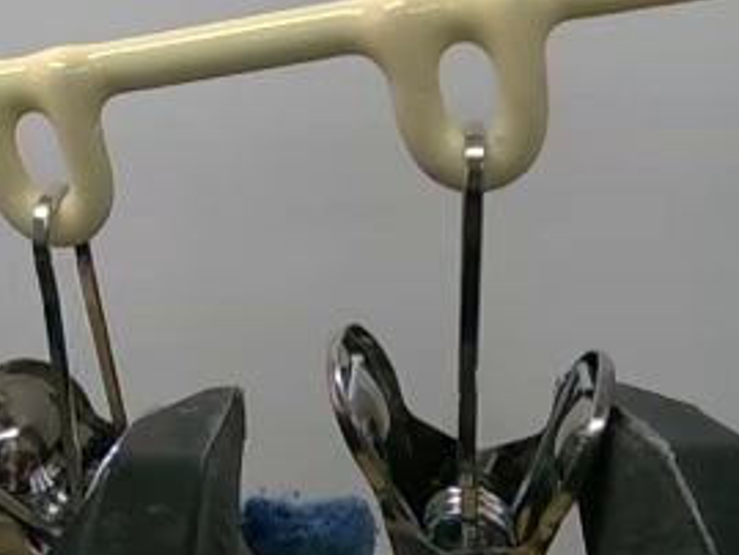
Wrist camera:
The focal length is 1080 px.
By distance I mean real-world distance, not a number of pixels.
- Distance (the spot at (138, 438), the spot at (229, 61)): 6.0 cm
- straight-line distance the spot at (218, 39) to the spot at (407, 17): 2.6 cm
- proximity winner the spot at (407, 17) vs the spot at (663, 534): the spot at (663, 534)
